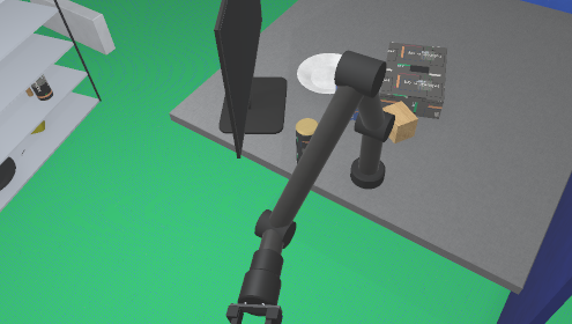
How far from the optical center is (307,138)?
41.70 inches

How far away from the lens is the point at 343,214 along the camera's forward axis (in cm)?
180.8

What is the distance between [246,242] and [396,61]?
836mm

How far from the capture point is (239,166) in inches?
78.22

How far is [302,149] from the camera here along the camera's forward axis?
1.093 meters

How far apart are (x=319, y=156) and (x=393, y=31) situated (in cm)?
80.5

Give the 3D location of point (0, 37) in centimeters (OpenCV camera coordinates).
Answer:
(-107.5, -46.8, 180.6)

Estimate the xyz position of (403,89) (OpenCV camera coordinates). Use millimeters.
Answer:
(299, -182, 1236)

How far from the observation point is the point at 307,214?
1.814m

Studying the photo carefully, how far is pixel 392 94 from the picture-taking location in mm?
1226

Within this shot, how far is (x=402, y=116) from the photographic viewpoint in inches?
46.34

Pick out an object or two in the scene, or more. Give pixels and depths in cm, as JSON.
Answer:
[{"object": "monitor", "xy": [243, 49], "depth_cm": 108.4}, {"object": "block", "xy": [402, 122], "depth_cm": 116.4}, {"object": "box", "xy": [415, 78], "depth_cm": 126.3}]

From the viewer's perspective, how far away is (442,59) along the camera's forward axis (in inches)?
51.46

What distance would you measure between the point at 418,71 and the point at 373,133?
15.31 inches
